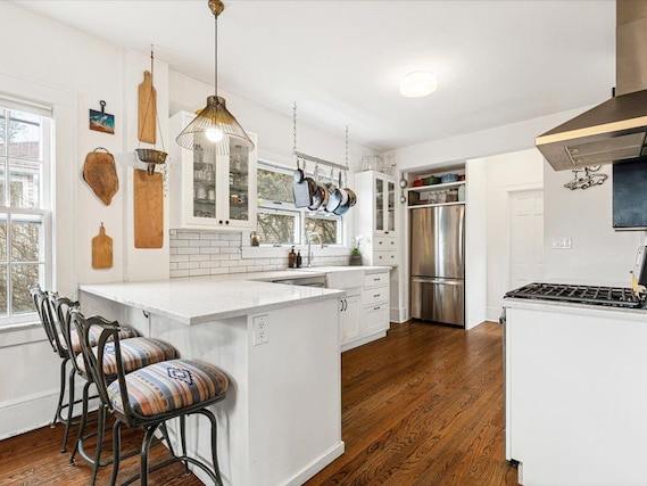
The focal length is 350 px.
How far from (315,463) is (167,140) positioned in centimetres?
252

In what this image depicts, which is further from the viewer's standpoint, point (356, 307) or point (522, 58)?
point (356, 307)

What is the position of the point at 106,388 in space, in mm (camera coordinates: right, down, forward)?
(-872, 584, 1391)

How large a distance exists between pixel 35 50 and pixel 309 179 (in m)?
2.27

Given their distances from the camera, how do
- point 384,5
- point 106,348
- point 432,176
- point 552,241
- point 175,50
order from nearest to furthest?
1. point 106,348
2. point 384,5
3. point 175,50
4. point 552,241
5. point 432,176

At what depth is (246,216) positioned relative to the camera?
314 cm

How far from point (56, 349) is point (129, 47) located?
7.06 ft

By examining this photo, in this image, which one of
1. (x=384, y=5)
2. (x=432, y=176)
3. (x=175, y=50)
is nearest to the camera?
(x=384, y=5)

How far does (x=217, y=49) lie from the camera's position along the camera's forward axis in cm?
259

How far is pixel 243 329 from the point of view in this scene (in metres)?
1.48

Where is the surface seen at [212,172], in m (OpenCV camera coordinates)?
(-0.94, -0.59, 2.91)

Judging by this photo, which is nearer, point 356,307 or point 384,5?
point 384,5

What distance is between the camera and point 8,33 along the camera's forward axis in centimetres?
213

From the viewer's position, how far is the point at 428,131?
441 centimetres

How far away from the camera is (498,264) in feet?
17.1

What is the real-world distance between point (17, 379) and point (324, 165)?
137 inches

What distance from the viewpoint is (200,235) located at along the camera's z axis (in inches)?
125

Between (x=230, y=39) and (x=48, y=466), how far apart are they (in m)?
2.81

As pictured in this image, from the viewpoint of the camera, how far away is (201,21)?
2.26 meters

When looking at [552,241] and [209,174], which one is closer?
[209,174]

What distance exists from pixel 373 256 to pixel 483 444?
285 centimetres

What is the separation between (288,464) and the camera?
5.35 feet

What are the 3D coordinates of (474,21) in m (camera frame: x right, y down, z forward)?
(0.98, -1.44, 2.24)
